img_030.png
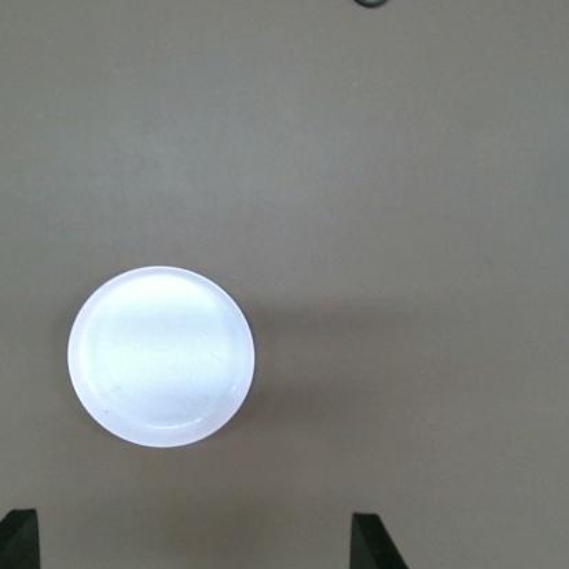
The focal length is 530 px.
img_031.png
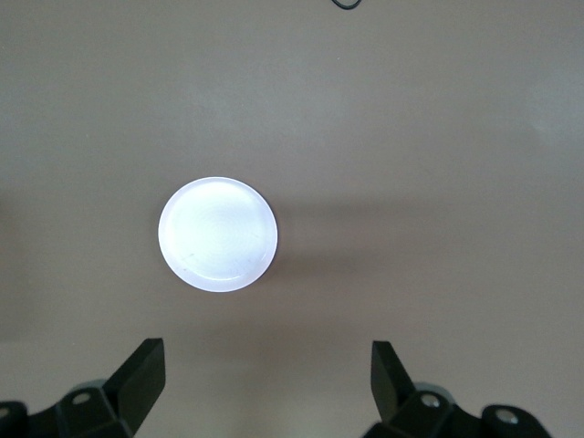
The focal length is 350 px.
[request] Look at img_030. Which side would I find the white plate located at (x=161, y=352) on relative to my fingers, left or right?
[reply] Confirmed: left.
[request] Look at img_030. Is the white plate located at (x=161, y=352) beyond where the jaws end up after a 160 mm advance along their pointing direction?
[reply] Yes.
